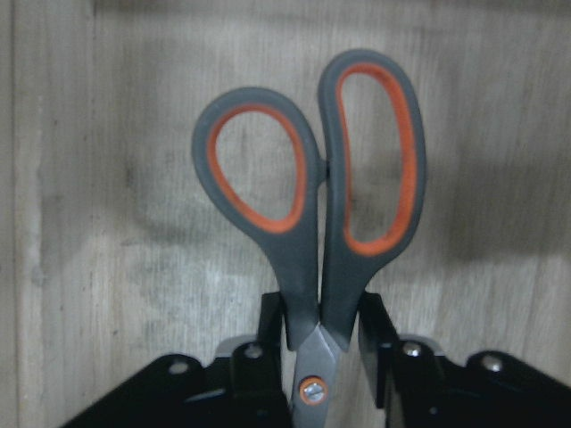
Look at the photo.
* **point 467,87 camera distance:** 172 mm
* **point 481,77 camera distance:** 171 mm
* **point 366,348 camera distance:** 138 mm
* **point 95,113 camera distance:** 166 mm
* **point 484,205 camera distance:** 180 mm
* **point 288,225 camera distance:** 138 mm
* **point 48,72 camera distance:** 141 mm
